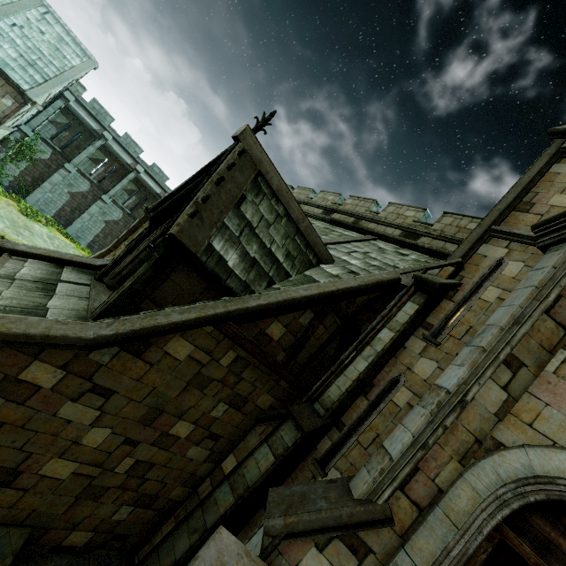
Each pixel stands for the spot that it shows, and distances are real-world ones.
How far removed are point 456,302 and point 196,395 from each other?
7.24 m

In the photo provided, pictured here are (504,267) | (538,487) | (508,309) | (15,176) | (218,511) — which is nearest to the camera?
(538,487)

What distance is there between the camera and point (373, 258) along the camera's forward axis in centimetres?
1090

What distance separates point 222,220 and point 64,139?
28.9m

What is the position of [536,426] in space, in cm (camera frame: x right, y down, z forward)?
(369, 209, 412)

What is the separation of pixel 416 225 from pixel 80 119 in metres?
30.1

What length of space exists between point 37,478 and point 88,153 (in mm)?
29419

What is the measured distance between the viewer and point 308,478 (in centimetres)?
702

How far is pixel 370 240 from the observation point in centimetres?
1350

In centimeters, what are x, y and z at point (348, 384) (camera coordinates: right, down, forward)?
(171, 266, 743)

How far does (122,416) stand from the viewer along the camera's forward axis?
6.13m

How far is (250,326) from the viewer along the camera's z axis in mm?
6996

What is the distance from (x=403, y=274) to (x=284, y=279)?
3.75 meters

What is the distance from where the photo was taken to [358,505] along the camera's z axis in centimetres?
416

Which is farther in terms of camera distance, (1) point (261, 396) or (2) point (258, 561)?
(1) point (261, 396)

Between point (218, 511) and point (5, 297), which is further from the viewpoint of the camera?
point (218, 511)

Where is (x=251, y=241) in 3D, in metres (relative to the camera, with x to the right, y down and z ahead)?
(-0.82, -1.07, 7.38)

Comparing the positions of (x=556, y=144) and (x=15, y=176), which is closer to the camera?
(x=556, y=144)

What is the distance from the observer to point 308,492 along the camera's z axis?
4699 millimetres

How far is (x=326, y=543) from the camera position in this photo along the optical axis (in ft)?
13.5

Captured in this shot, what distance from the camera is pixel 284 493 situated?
4.75 meters

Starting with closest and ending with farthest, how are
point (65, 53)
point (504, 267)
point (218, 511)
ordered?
1. point (218, 511)
2. point (504, 267)
3. point (65, 53)

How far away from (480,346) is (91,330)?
684 cm
